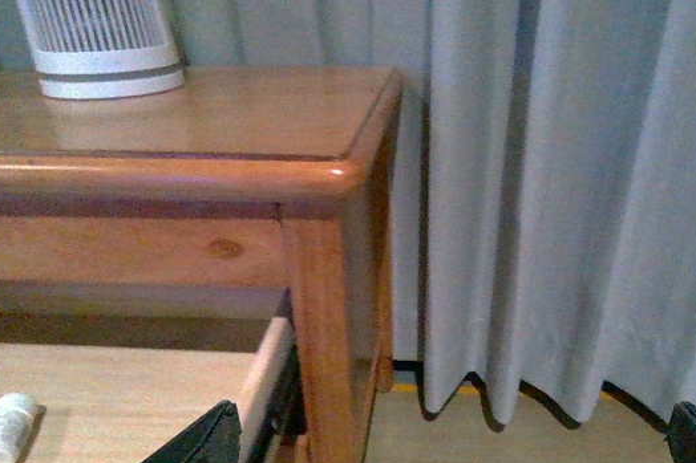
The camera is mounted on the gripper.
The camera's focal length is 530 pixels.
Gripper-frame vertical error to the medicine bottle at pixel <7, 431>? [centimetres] down: 17.2
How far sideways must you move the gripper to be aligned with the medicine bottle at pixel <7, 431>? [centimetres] left: 26.8
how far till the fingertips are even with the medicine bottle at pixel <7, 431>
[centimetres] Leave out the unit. 17.5
